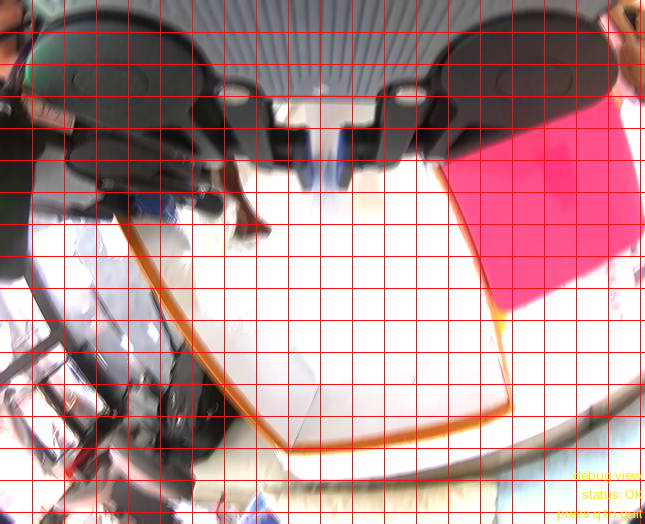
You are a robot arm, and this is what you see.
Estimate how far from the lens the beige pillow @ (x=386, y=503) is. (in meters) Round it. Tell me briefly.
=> The range from the camera to the beige pillow @ (x=386, y=503) is 0.35m.
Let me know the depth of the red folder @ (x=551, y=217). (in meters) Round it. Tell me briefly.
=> The range from the camera to the red folder @ (x=551, y=217) is 0.12m.
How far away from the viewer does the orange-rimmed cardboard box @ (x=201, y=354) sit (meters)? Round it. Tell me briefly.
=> The orange-rimmed cardboard box @ (x=201, y=354) lies at roughly 0.23m from the camera.
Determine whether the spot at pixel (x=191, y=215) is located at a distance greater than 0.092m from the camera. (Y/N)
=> Y
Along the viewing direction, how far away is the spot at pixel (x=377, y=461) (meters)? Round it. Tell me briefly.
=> The distance from the camera to the spot at pixel (x=377, y=461) is 0.38m.
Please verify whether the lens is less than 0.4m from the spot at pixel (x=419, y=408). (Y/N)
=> Y
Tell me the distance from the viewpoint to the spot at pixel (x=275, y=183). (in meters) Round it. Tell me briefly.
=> From the lens, the spot at pixel (x=275, y=183) is about 0.22m away.
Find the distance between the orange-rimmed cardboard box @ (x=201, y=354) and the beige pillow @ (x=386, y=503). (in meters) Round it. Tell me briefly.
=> distance from the orange-rimmed cardboard box @ (x=201, y=354) to the beige pillow @ (x=386, y=503) is roughly 0.40m
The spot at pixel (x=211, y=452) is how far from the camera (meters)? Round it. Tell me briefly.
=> In this image, the depth of the spot at pixel (x=211, y=452) is roughly 0.68m.
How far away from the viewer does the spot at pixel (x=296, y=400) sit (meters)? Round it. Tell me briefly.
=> From the lens, the spot at pixel (x=296, y=400) is about 0.30m away.
